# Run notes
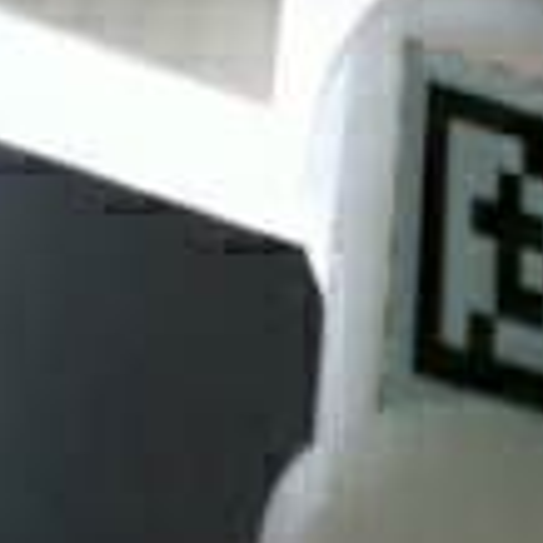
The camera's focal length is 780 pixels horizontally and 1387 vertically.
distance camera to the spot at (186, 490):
0.270 m.
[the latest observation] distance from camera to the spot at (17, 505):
0.285 m.
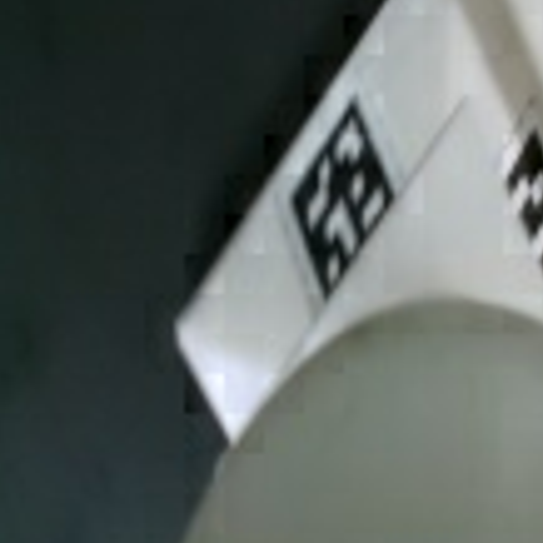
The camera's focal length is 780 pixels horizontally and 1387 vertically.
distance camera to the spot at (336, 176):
0.176 m.
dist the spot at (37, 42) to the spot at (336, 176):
0.075 m.
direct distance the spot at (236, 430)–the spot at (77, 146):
0.055 m.
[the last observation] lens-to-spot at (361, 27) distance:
0.187 m.
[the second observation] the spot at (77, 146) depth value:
0.201 m.
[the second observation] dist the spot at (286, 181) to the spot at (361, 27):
0.028 m.
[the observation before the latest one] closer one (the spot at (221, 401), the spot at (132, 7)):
The spot at (132, 7).
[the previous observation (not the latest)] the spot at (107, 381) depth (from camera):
0.250 m.
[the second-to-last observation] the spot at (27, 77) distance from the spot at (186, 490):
0.125 m.
